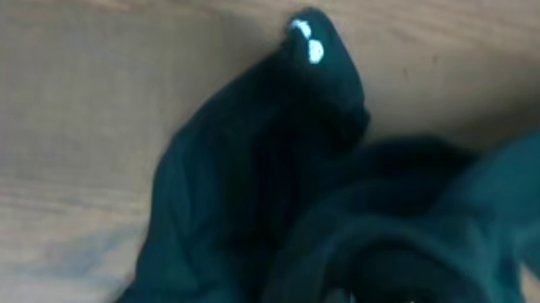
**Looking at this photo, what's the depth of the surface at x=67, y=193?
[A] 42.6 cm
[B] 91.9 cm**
A

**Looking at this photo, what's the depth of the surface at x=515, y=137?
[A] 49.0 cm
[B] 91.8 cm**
A

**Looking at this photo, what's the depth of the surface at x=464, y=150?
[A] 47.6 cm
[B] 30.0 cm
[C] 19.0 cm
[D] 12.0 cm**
A

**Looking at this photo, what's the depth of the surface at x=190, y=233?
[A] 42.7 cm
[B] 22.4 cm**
A

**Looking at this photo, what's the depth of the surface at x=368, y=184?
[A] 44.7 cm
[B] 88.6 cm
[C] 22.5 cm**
A

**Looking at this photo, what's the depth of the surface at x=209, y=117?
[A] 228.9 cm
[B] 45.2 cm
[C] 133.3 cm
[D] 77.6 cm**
B

